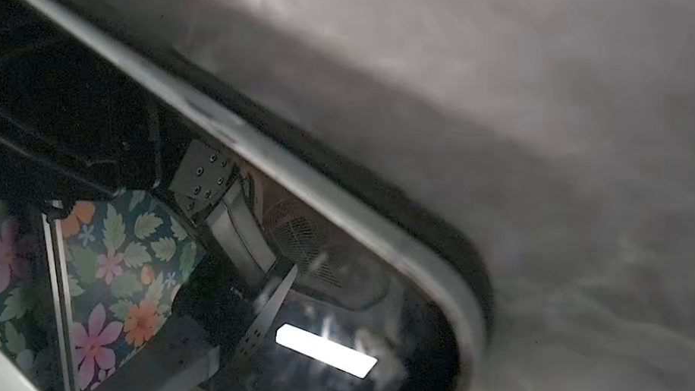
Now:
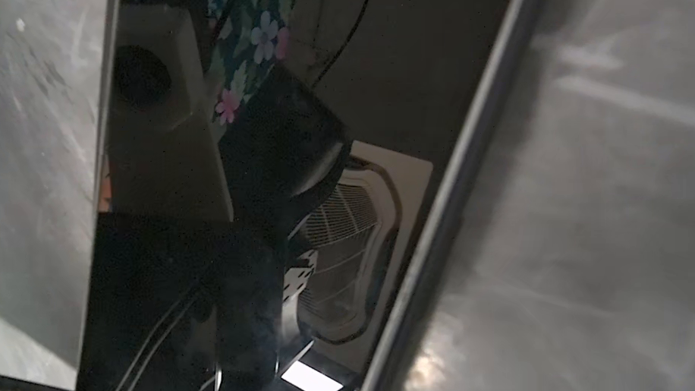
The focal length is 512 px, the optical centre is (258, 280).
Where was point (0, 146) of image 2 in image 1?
out of view
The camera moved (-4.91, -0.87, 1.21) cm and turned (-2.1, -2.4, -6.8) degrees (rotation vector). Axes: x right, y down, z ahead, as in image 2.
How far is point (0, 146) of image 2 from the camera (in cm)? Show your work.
In image 1: out of view, so can't triangulate
Estimated depth ~ 15.2 cm
